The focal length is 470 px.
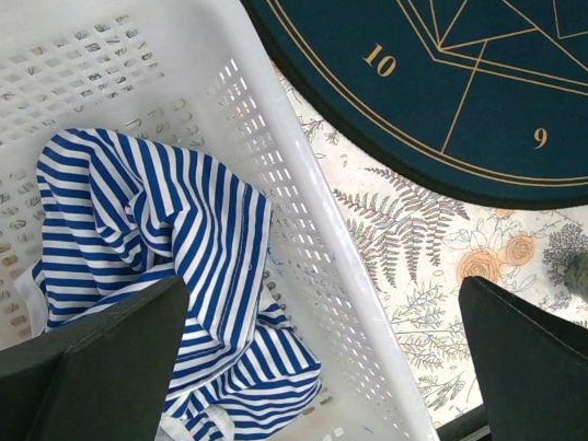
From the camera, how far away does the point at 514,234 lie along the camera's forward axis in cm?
37.8

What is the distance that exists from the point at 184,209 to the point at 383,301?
0.180m

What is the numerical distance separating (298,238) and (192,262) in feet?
0.213

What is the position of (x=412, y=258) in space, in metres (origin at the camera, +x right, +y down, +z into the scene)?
(0.095, 0.031, 0.369)

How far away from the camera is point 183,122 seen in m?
0.330

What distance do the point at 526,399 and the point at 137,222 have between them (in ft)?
0.753

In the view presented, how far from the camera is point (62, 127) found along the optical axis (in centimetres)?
31.1

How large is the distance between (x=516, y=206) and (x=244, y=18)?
0.869 feet

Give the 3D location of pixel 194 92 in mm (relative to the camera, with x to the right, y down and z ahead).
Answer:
(-66, -86, 321)

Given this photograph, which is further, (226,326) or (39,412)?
(226,326)

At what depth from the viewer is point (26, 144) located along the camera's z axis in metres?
0.308

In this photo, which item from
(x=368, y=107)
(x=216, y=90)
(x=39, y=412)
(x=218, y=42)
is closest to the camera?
(x=39, y=412)

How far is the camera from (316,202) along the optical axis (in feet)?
0.801

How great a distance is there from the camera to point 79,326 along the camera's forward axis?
103 millimetres

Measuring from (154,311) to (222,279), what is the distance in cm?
17.3

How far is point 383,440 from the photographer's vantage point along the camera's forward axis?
1.053 ft

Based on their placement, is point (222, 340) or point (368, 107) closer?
point (222, 340)

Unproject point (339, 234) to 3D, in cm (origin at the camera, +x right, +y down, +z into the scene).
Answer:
(2.5, 0.7, 24.7)

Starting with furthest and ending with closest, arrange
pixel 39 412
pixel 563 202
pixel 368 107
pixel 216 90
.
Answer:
pixel 563 202, pixel 368 107, pixel 216 90, pixel 39 412

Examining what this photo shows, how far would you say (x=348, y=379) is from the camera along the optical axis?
0.345 meters

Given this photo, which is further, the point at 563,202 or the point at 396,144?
the point at 563,202

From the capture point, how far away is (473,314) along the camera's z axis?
0.438 ft

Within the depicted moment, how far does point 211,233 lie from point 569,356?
230mm
